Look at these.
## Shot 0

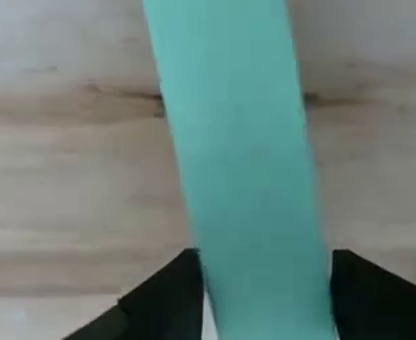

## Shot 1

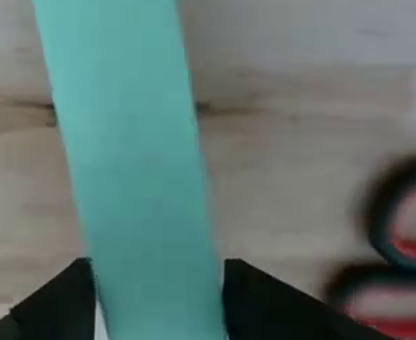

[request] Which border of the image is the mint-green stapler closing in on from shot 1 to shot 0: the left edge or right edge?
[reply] right edge
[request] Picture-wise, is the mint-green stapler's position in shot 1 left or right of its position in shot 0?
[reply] left
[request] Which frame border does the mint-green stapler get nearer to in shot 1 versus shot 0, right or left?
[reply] left
